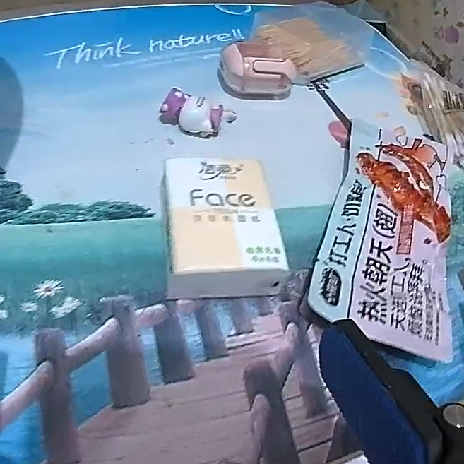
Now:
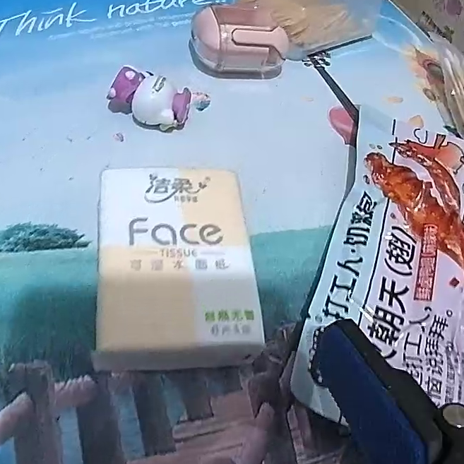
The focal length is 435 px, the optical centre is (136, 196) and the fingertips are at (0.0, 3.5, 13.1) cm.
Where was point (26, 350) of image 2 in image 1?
[112, 288]
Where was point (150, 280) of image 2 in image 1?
[207, 228]
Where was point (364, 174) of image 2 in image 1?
[355, 167]
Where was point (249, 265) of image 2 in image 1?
[274, 221]
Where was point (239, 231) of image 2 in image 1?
[265, 199]
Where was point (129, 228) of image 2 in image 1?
[190, 195]
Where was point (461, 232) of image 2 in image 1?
[434, 209]
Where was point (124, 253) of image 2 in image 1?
[188, 211]
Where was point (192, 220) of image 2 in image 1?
[233, 191]
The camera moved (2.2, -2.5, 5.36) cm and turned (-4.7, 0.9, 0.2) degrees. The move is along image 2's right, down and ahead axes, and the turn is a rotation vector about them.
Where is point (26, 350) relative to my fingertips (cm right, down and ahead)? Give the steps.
In image 1: (112, 288)
Lens distortion: too large to triangulate
Estimated depth ~ 12.8 cm
Right of the camera ~ -3.5 cm
Down from the camera ~ 4.9 cm
From the fingertips = (right, down, depth) - fingertips = (-3.5, 4.9, 12.8) - (0.0, 3.5, 13.1) = (-3.5, 1.4, -0.3) cm
If I closed now, would that point be between the fingertips? maybe
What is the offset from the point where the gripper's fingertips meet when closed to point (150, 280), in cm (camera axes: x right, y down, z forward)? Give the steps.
In image 1: (207, 228)
Lens distortion: small
Without the rotation = (207, 228) rotated by (4.7, -0.9, -0.2) degrees = (200, 192)
Shift in y = 192 - 280 = -88 px
Pixels from centre = 192 - 196 = -4 px
Depth = (focal length * move down - pixels from centre * move ahead) / shift = (435 * (-2.5) - (-4) * 5.36) / (-88) = (-1087.5 - (-21.44)) / (-88) = -1066.06 / (-88) = 12.1 cm
Right of the camera = (x - centre x) * depth / focal length = (150 - 136) * 12.1 / 435 = 0.4 cm
Down from the camera = (y - centre y) * depth / focal length = (280 - 196) * 12.1 / 435 = 2.3 cm
From the fingertips = (right, down, depth) - fingertips = (0.4, 2.3, 12.1) - (0.0, 3.5, 13.1) = (0.4, -1.2, -1.0) cm
If I closed now, would that point be between the fingertips? maybe
